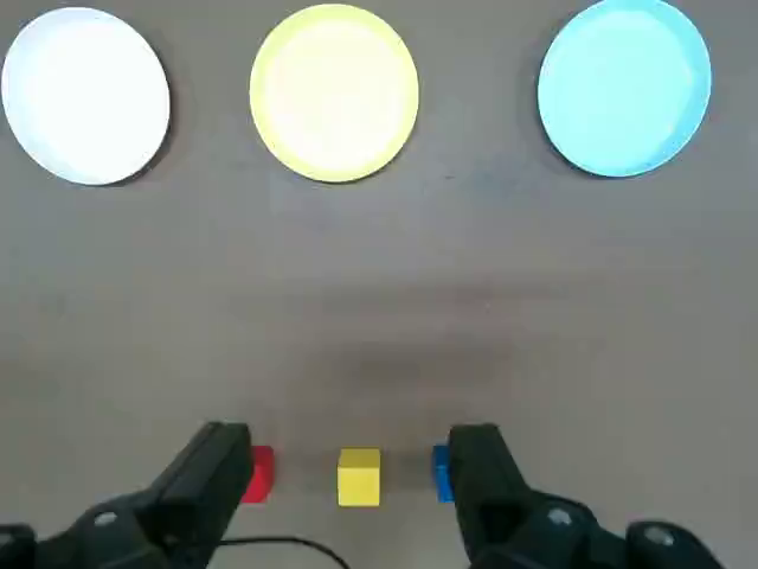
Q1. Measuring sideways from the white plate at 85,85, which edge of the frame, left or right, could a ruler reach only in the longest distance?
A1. right

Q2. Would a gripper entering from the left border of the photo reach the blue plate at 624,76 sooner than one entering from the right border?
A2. no

